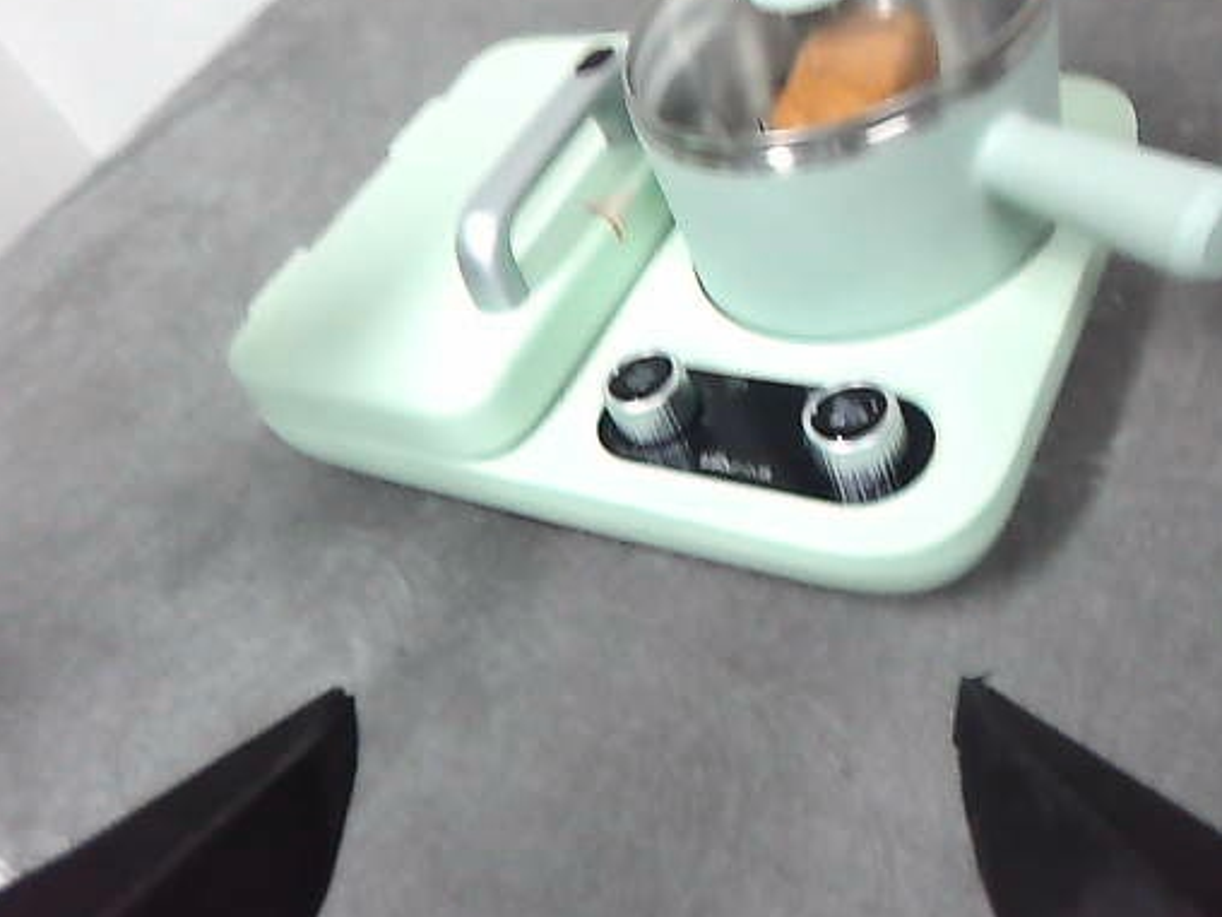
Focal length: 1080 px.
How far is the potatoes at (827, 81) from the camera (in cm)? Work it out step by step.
Real span ≈ 6.1 cm
Endpoints: (774, 108), (927, 32)
Span in pixels = sqrt((927 - 774)^2 + (108 - 32)^2) = 171 px
Depth = focal length * real span / span in pixels = 1080 * 6.1 / 171 = 38.5 cm
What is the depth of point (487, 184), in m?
0.436
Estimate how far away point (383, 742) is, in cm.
43.5
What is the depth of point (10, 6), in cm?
141.1
